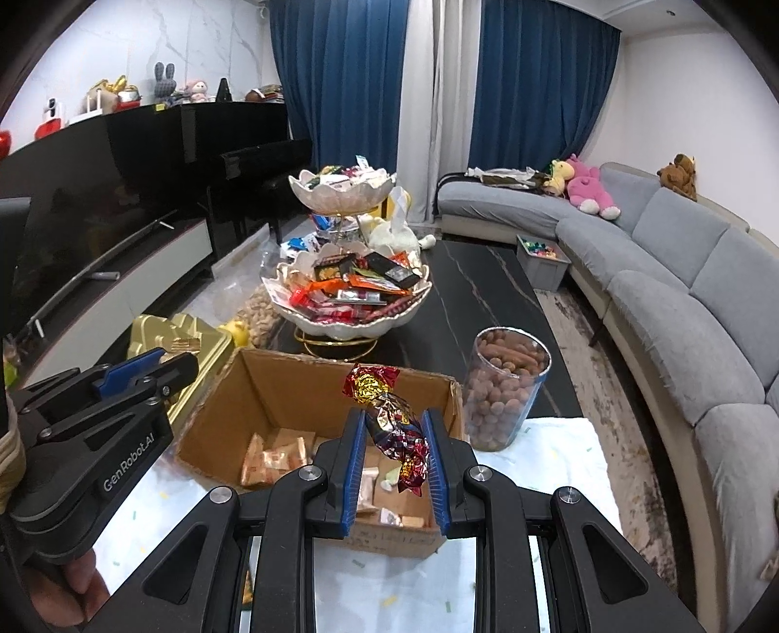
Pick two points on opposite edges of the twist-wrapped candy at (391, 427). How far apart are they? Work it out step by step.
Physical span ≈ 1.9 cm
Edge pixels: (372, 439), (414, 415)
Apparent span = √((414 − 372)² + (439 − 415)²) = 48 px
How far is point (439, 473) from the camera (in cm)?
7.6
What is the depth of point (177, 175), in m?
1.190
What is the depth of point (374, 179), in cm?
45.1
